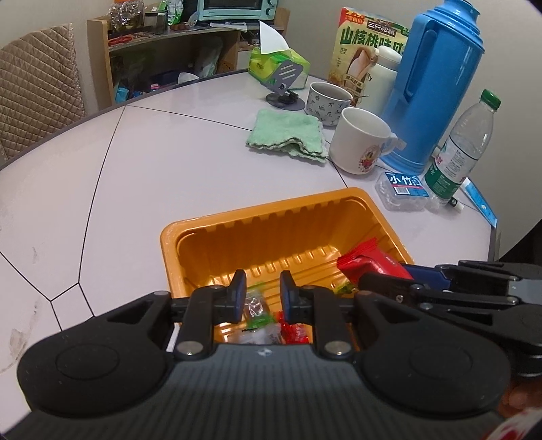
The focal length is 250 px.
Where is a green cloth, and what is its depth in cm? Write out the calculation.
Position in the image: (288, 135)
Opposite edges: (254, 125), (325, 141)
Apparent size = sqrt((325 - 254)^2 + (141 - 125)^2) = 73 px
Actual size: about 12.3 cm
Depth = focal length * actual size / apparent size = 250 * 12.3 / 73 = 42.1 cm
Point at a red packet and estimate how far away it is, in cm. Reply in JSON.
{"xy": [366, 264], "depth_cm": 17.2}
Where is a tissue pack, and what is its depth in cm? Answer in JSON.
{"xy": [275, 63], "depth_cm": 50.2}
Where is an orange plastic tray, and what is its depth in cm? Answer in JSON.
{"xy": [271, 217], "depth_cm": 22.8}
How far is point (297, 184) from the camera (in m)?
0.355
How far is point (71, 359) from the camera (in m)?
0.043
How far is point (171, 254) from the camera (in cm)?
18.3
